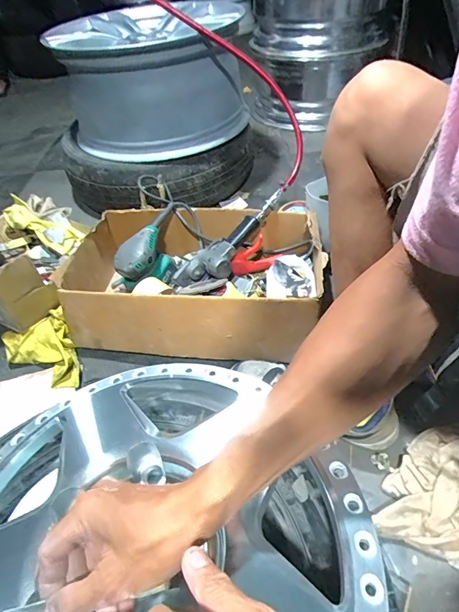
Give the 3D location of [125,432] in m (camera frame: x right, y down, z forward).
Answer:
(-0.102, 0.125, 0.379)

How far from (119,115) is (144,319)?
52.7 cm

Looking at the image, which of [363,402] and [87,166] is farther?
[87,166]

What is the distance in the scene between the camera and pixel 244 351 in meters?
0.672

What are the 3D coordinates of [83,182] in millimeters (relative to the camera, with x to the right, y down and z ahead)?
(-392, -332, 1038)

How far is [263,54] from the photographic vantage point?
127.7cm

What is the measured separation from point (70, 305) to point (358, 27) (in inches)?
48.93

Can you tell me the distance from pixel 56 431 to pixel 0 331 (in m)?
0.523

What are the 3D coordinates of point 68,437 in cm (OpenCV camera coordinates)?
(-16.4, 13.5, 39.4)

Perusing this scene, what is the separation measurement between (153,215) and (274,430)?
69.7 centimetres

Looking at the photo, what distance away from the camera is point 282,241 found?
0.840m

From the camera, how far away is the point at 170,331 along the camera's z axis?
689mm

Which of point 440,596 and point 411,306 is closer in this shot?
point 411,306

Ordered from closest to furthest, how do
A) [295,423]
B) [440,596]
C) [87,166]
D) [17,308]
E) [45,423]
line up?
1. [295,423]
2. [45,423]
3. [440,596]
4. [17,308]
5. [87,166]

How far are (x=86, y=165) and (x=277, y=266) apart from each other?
61.8cm

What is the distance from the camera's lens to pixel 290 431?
27.9cm

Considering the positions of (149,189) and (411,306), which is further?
(149,189)

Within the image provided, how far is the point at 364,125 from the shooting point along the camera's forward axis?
16.69 inches

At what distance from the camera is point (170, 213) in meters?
0.835

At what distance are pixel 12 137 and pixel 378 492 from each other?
1.797 meters

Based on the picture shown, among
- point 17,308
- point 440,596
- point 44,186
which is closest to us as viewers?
point 440,596

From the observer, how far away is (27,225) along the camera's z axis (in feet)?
3.142

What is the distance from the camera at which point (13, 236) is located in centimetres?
100.7
